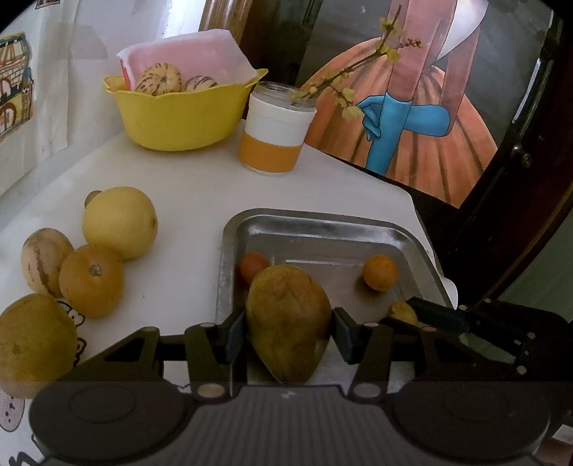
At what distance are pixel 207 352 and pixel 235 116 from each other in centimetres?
30.1

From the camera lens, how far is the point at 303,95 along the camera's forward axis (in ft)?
0.889

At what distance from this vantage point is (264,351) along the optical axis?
127 millimetres

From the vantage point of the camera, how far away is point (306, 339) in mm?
123

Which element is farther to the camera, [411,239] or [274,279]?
[411,239]

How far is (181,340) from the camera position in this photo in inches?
3.51

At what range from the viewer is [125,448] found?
0.031 metres

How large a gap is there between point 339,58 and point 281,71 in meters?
0.141

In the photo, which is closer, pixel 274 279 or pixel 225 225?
pixel 274 279

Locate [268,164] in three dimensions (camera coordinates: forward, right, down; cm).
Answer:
(32.1, -2.2, -8.5)

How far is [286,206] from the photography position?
29.2 cm

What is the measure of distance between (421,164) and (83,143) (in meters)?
0.747

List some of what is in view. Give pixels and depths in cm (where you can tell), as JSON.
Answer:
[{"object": "metal tray", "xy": [322, 229], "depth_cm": 26.2}, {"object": "yellow bowl", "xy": [178, 121], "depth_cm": 26.0}, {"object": "small red-orange fruit", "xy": [252, 267]}, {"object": "yellow citrus", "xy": [119, 222], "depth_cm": 15.3}, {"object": "striped melon", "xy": [44, 261]}, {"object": "brownish-yellow mango", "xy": [286, 305], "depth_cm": 12.7}]

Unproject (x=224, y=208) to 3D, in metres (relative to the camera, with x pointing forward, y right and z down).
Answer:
(0.261, -0.062, -0.025)

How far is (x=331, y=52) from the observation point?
19.94 inches

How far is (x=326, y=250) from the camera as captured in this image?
24.8 cm

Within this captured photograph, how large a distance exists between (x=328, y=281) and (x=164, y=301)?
13.1 centimetres

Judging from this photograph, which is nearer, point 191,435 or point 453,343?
point 191,435
